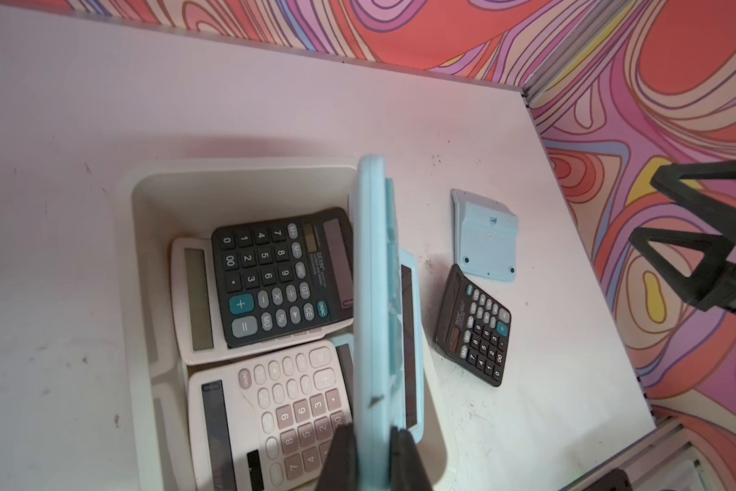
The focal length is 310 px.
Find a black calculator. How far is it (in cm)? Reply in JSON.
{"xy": [282, 264], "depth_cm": 33.0}
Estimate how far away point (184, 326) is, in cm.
28.8
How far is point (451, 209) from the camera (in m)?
0.539
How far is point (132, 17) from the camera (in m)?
0.440
